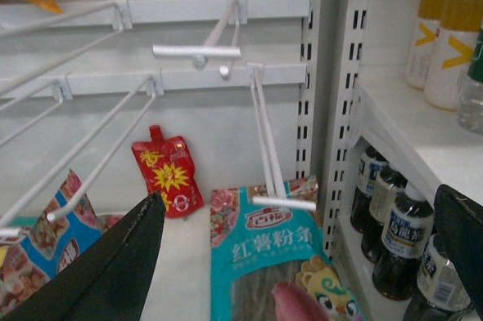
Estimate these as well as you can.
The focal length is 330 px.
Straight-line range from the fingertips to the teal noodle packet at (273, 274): 39 centimetres.
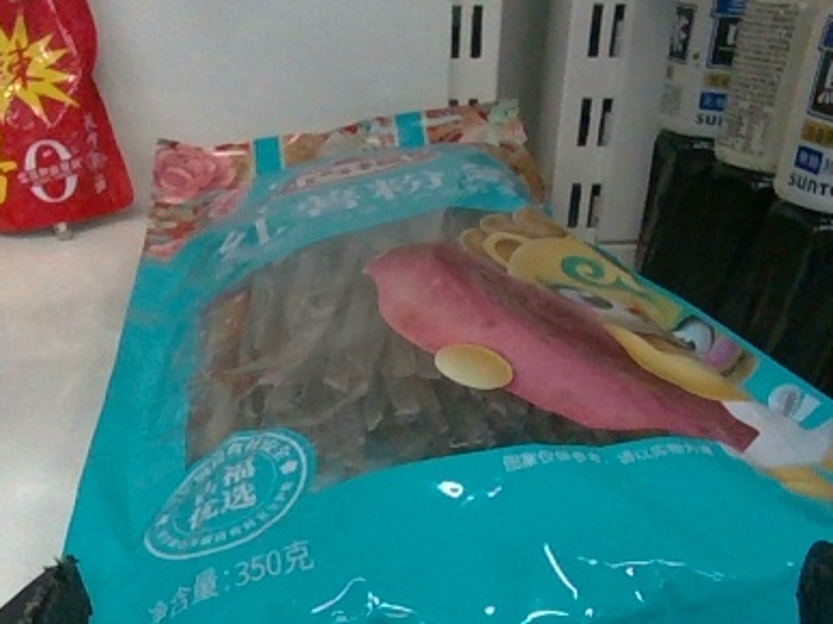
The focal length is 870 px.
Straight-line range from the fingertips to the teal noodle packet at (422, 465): 9 centimetres.
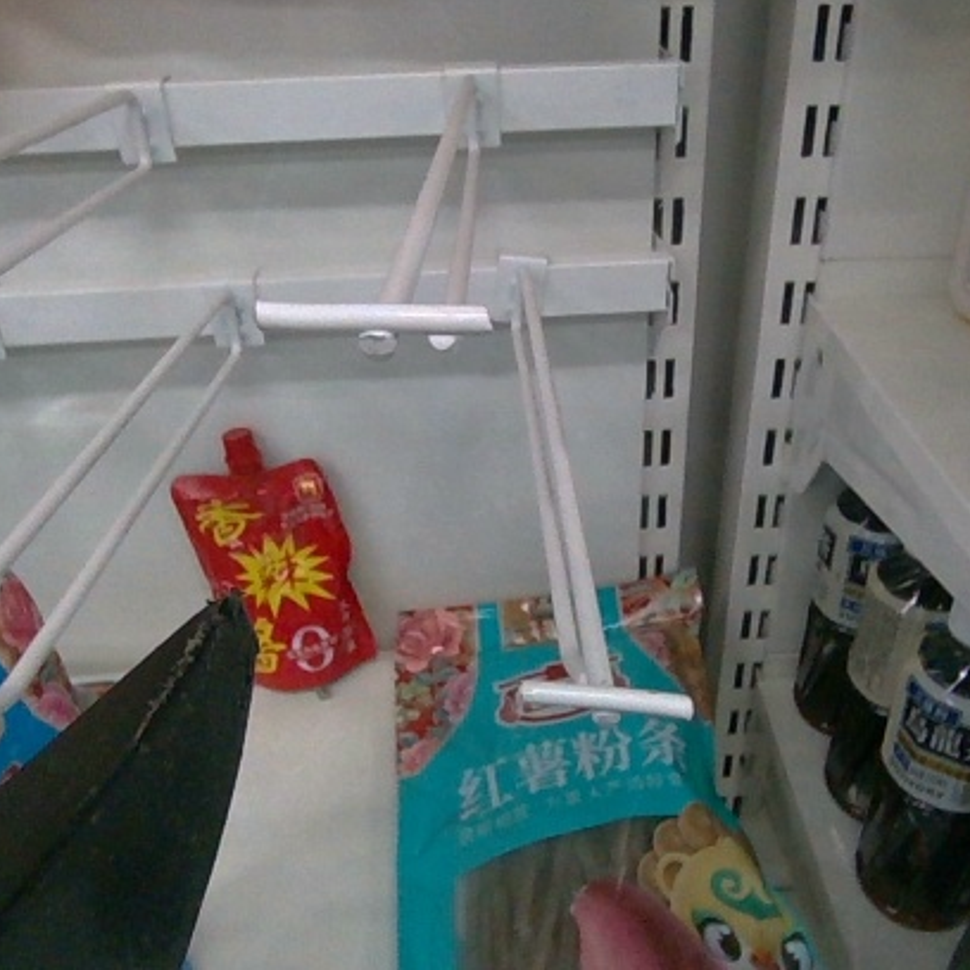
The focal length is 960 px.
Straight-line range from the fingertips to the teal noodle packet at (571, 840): 41 centimetres.
